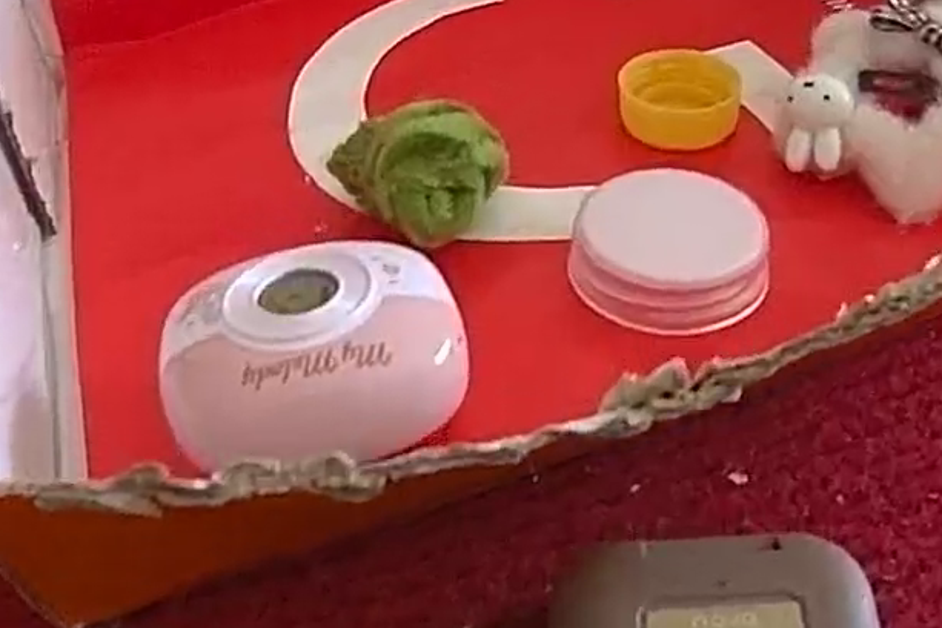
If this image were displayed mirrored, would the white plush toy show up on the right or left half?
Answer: left
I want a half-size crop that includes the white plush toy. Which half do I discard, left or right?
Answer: left
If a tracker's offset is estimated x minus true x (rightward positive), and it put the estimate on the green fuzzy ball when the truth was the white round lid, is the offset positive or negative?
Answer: negative
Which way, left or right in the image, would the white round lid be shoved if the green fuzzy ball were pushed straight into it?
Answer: right
